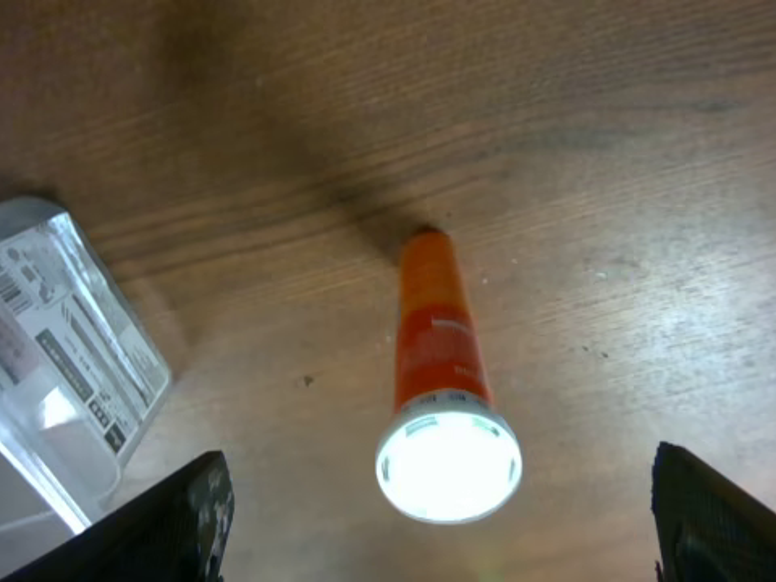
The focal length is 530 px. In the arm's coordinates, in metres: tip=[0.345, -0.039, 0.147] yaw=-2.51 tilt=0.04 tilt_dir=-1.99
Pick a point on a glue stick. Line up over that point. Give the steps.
Glue stick: pixel (450, 450)
Going straight down, the gripper lands at: (418, 405)
Error right in the image ≈ 0.007 m
Error up in the image ≈ -0.010 m
Image right, in the arm's axes = (cos(yaw), sin(yaw)) = (cos(-2.51), sin(-2.51)) = (-0.807, -0.590)
Image up, in the arm's axes = (-sin(yaw), cos(yaw)) = (0.590, -0.807)
Move = error right × image right + error up × image up = 0.007 × (-0.807, -0.590) + (-0.010) × (0.590, -0.807) = (-0.012, 0.004) m
Target = tip + move = (0.345, -0.039) + (-0.012, 0.004) = (0.333, -0.035) m
Length of the move = √((-0.012)² + 0.004²) = 0.013 m
Already lined up (within 0.02 m)? 0.013 < 0.02, so yes
